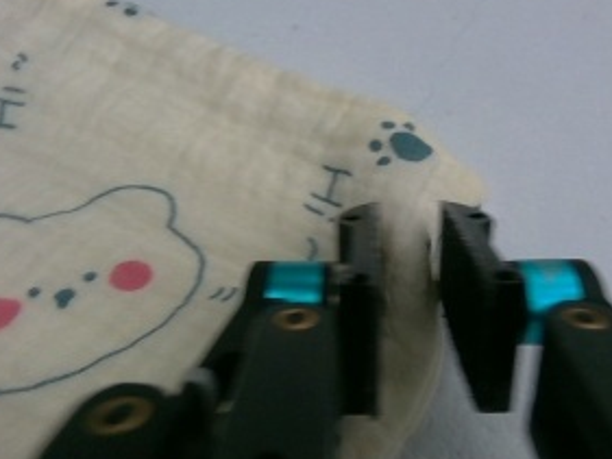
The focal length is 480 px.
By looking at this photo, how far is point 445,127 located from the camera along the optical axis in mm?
136

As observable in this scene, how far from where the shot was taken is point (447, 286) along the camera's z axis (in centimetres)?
8.7

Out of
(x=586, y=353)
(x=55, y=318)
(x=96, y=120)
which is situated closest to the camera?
(x=586, y=353)

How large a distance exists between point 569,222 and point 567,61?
0.221 ft

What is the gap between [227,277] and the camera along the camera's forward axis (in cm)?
9.7

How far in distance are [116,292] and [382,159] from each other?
6.2cm

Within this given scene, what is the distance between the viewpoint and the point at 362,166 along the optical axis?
0.109 metres

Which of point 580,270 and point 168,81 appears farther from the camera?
point 168,81

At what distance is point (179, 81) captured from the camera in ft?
0.443

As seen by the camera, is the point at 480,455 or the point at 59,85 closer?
the point at 480,455

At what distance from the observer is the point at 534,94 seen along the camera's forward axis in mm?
145

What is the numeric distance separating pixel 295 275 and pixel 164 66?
0.089 m

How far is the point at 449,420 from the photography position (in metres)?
0.095

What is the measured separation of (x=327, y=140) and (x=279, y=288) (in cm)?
5.1

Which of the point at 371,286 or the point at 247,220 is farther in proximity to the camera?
the point at 247,220

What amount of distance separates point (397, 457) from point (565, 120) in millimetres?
114

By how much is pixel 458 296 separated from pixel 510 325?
13mm

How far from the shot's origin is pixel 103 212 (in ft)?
0.357

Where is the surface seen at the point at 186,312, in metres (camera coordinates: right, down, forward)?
(-0.022, 0.016, 0.093)

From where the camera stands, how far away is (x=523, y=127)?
13.7 centimetres

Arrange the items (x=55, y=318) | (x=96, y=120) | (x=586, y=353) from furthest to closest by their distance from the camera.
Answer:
(x=96, y=120) > (x=55, y=318) > (x=586, y=353)

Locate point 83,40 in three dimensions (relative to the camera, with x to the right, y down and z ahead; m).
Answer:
(-0.065, -0.056, 0.148)

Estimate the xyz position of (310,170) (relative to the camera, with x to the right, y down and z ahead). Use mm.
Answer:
(1, -14, 112)
